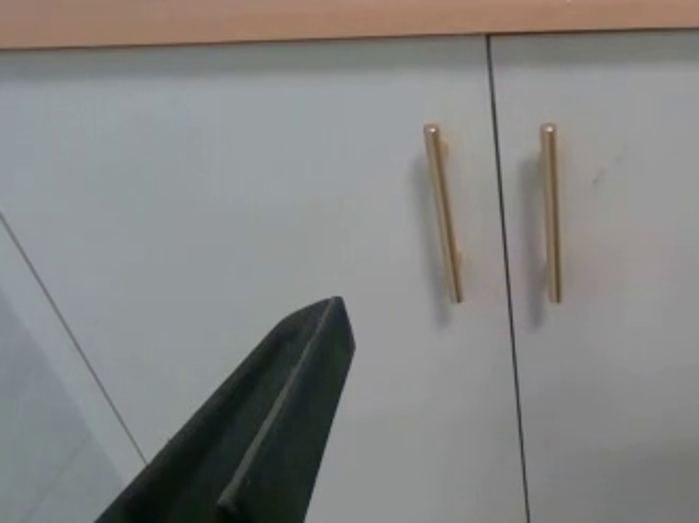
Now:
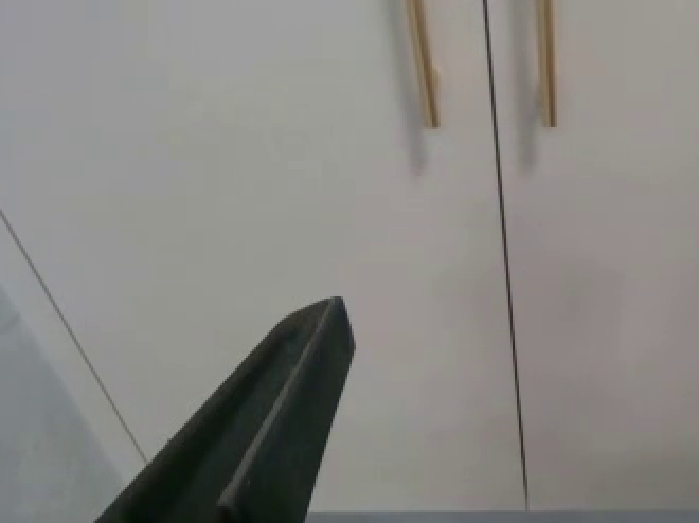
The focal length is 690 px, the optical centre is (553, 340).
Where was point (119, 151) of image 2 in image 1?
[186, 311]
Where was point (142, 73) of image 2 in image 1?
[209, 255]
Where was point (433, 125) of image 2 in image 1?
[457, 299]
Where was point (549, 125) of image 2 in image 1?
[556, 301]
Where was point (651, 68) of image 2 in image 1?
[642, 251]
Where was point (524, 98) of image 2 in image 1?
[533, 273]
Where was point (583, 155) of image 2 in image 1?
[584, 314]
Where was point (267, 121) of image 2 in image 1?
[314, 290]
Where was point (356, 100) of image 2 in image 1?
[390, 275]
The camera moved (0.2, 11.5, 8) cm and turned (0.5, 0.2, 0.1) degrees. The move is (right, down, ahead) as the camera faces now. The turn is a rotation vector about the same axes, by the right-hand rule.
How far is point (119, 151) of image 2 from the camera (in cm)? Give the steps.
Match in image 1: (186, 311)
Lens distortion: small
Without the rotation = (186, 311) rotated by (-0.5, -0.2, -0.1) degrees = (183, 318)
Parallax in y = 318 - 151 = 167 px
Pixels from centre = 318 - 340 = -22 px
Depth = (focal length * move down - pixels from centre * move ahead) / parallax = (690 * 11.5 - (-22) * 8) / 167 = (7935 - (-176)) / 167 = 8111 / 167 = 48.6 cm
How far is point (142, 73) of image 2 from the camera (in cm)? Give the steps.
Match in image 1: (209, 255)
Lens distortion: small
Without the rotation = (209, 255) rotated by (-0.5, -0.2, -0.1) degrees = (206, 262)
Parallax in y = 262 - 73 = 189 px
Pixels from centre = 262 - 340 = -78 px
Depth = (focal length * move down - pixels from centre * move ahead) / parallax = (690 * 11.5 - (-78) * 8) / 189 = (7935 - (-624)) / 189 = 8559 / 189 = 45.3 cm
